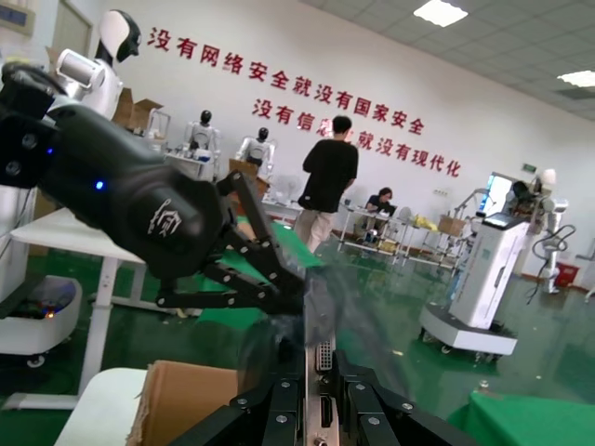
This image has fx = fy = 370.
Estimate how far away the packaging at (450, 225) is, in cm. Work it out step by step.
Real span ≈ 36.0 cm
Endpoints: (440, 223), (462, 229)
Span in pixels = sqrt((462 - 440)^2 + (229 - 223)^2) = 23 px
Depth = focal length * real span / span in pixels = 370 * 36.0 / 23 = 579.1 cm
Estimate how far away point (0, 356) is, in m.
1.573
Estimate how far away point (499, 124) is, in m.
6.783
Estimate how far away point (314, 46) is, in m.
6.170
